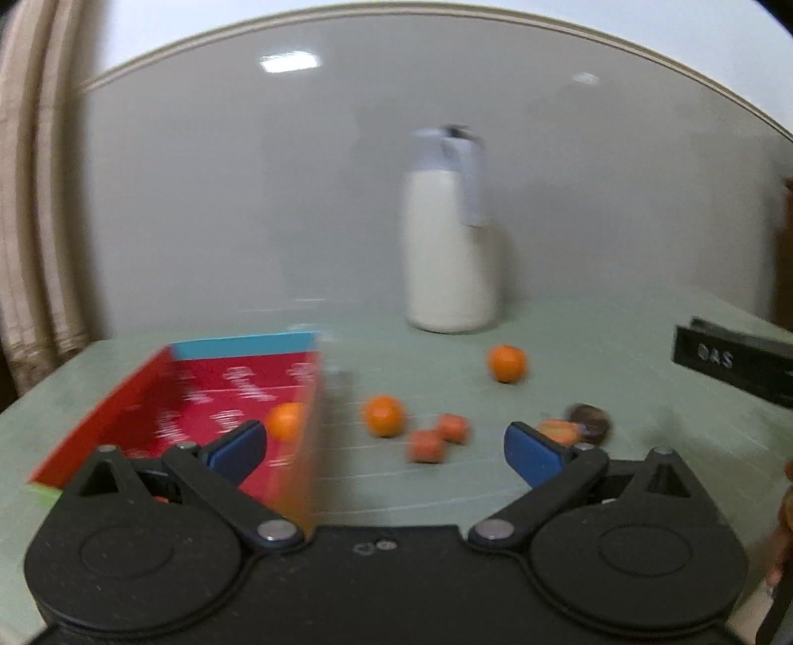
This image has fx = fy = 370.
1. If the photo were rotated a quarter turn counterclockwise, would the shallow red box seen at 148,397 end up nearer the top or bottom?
Bottom
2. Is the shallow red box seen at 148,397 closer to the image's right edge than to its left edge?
No
